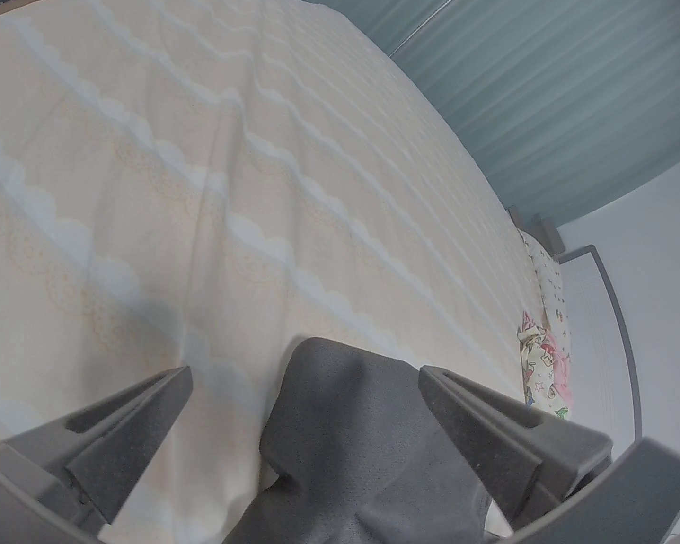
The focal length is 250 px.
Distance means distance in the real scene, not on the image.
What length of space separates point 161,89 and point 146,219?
107 millimetres

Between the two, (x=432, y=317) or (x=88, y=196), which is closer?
(x=88, y=196)

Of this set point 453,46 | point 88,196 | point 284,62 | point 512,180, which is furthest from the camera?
point 512,180

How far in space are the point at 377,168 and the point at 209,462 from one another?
30.7cm

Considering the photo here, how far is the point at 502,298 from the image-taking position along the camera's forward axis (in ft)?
1.699

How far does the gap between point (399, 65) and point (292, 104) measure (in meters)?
1.335

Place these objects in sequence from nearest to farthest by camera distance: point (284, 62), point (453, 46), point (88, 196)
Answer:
1. point (88, 196)
2. point (284, 62)
3. point (453, 46)

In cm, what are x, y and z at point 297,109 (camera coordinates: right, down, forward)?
(-3.9, -16.4, 21.6)

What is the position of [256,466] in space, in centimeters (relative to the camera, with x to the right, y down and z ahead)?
(-3.7, 9.6, 9.8)

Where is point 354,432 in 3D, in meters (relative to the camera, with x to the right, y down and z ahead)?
(0.009, 0.078, 0.110)

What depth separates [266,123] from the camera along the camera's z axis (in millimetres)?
177

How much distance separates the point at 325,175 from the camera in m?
0.208

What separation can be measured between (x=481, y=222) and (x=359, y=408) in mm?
632

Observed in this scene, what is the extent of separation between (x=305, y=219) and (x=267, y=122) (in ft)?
0.309

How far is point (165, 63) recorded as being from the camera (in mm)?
120

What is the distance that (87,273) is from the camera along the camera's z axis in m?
0.072

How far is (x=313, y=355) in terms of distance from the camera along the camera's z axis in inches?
5.04

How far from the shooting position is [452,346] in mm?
272

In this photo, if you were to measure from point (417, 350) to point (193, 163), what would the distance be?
0.757 feet

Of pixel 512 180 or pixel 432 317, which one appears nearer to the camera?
pixel 432 317

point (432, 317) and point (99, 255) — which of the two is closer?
point (99, 255)

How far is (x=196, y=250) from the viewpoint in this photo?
11.1cm

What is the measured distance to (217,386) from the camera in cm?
10.0
